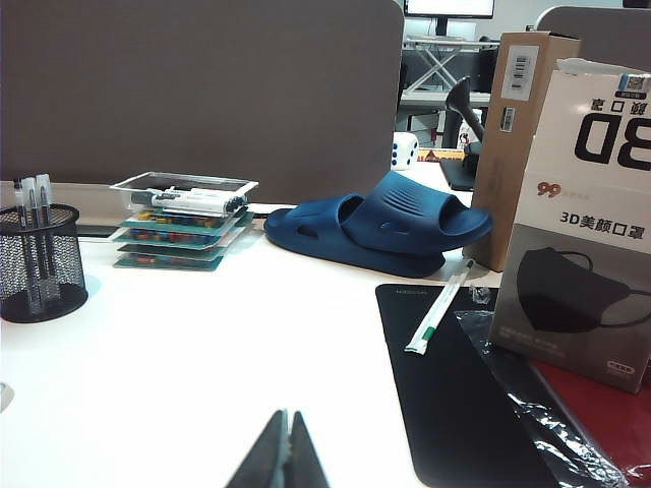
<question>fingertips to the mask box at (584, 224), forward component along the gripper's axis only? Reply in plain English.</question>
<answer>In the pointing direction, the distance still to close between the jaws and the mask box at (584, 224) is 25.9 cm.</answer>
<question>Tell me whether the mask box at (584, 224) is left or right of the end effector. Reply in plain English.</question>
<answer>Relative to the gripper, the mask box at (584, 224) is on the right.</answer>
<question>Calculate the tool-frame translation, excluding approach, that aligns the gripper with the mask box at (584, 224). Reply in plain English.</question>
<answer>In gripper coordinates, pointing the fingers straight at the mask box at (584, 224) calls for a shift of 20.1 cm to the right and 9.6 cm down.</answer>
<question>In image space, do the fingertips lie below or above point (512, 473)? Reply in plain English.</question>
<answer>The fingertips appear above point (512, 473) in the picture.</answer>
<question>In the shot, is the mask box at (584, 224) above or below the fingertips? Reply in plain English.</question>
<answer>In the shot, the mask box at (584, 224) is above the fingertips.</answer>
